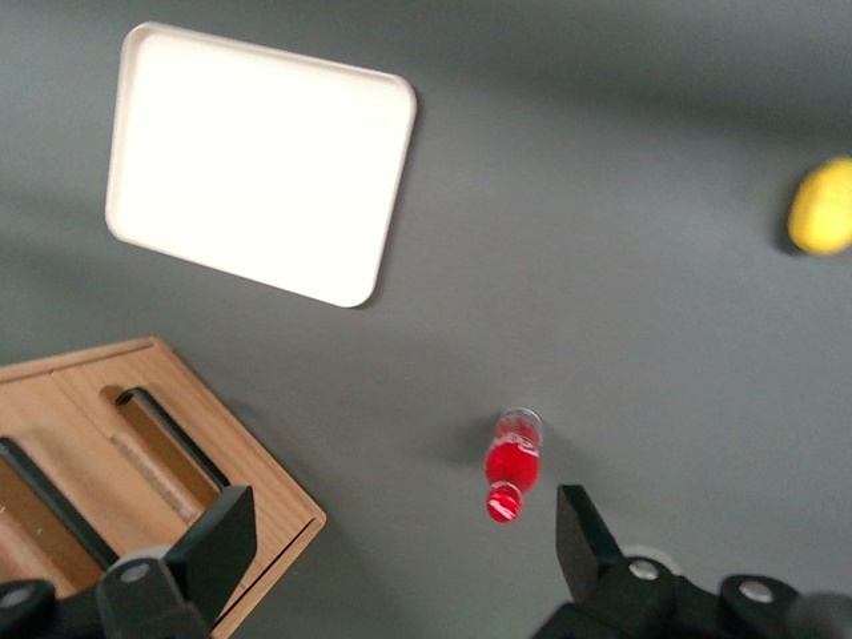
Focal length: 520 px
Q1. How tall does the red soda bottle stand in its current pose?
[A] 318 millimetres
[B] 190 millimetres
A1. [B]

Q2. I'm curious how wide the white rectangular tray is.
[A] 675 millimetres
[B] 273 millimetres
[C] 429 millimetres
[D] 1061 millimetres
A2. [B]

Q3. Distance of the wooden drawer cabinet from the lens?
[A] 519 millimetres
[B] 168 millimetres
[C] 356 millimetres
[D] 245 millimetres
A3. [A]

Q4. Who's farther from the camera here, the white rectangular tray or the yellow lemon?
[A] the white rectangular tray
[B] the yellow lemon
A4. [A]

